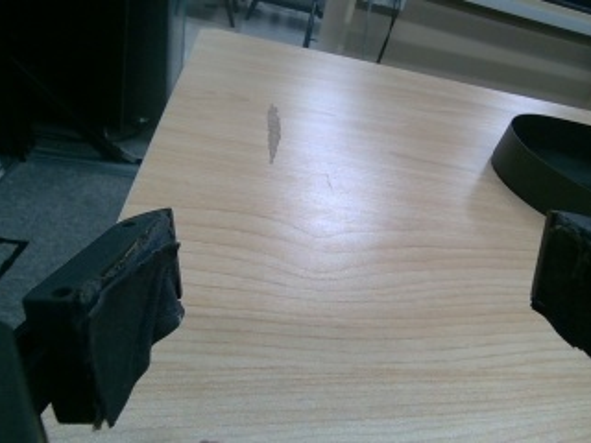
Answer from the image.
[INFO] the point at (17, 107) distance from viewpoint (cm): 111
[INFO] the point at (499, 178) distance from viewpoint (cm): 31
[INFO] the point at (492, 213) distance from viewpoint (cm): 26
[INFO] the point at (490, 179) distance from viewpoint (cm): 30
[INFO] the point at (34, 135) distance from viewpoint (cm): 120
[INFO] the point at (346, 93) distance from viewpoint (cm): 38
